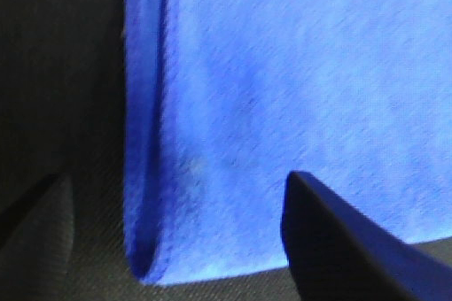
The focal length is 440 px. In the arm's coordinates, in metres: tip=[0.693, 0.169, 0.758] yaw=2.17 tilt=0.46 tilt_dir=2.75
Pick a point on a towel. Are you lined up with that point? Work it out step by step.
Towel: at (294, 24)
Going straight down, the gripper lands at: (151, 181)
Error right in the picture ≈ 0.057 m
Error up in the picture ≈ 0.052 m
Picture right, in the arm's axes = (cos(yaw), sin(yaw)) = (cos(2.17), sin(2.17)) = (-0.564, 0.826)
Picture up, in the arm's axes = (-sin(yaw), cos(yaw)) = (-0.826, -0.564)
Move = error right · picture right + error up · picture up = 0.057 · (-0.564, 0.826) + 0.052 · (-0.826, -0.564) = (-0.075, 0.018) m
Target = tip + move = (0.693, 0.169) + (-0.075, 0.018) = (0.618, 0.187) m
Length of the move = √((-0.075)² + 0.018²) = 0.077 m
Lined up (within 0.02 m)? 0.077 ≥ 0.02, so no
